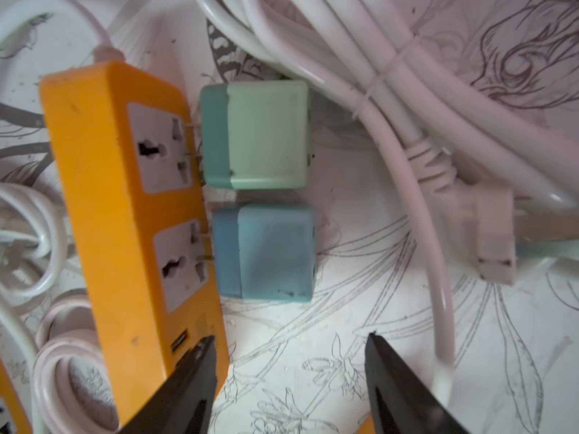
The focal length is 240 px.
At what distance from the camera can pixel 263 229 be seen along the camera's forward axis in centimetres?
10.4

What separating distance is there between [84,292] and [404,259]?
21.1cm

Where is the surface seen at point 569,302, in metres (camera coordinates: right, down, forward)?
(0.123, 0.035, 0.107)

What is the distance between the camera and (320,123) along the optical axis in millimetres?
117

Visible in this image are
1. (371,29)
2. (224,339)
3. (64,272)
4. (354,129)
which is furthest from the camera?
(64,272)

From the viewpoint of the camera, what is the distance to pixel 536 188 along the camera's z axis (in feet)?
0.23

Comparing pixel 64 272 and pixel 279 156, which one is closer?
pixel 279 156

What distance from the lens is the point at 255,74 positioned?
0.390ft

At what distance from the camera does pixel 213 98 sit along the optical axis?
0.322 ft

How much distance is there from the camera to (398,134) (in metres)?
0.09

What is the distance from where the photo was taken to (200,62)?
12.4cm

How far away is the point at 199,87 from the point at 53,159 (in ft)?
0.38

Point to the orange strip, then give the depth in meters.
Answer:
[110, 195], 0.092 meters

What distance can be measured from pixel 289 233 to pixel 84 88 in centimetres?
9.0

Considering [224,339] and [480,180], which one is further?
[224,339]

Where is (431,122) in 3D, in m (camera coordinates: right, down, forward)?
(0.047, -0.030, 0.081)

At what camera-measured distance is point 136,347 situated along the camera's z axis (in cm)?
10.3

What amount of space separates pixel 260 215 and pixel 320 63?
2.40 inches
